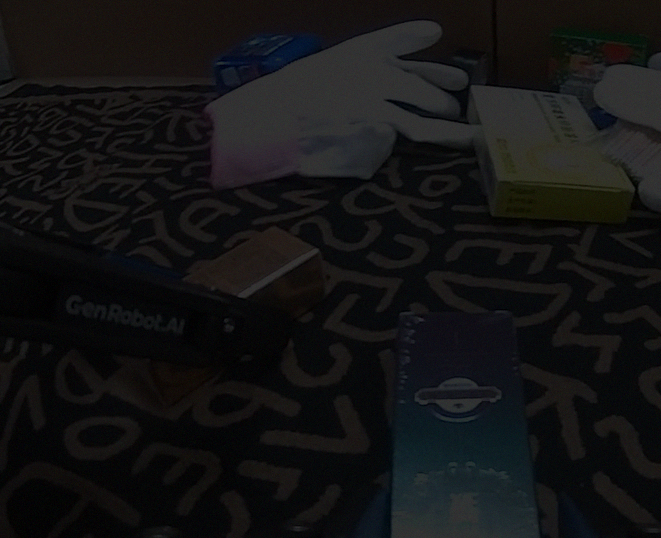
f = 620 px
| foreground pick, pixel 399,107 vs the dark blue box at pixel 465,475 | the dark blue box at pixel 465,475 |
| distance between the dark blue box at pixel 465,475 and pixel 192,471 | 9.8cm |
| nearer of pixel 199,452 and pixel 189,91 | pixel 199,452 |
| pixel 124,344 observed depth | 14.8cm |
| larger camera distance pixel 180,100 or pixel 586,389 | pixel 180,100 |
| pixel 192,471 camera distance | 19.2cm |
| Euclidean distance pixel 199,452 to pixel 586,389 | 13.1cm |
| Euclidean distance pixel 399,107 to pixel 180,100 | 21.8cm |
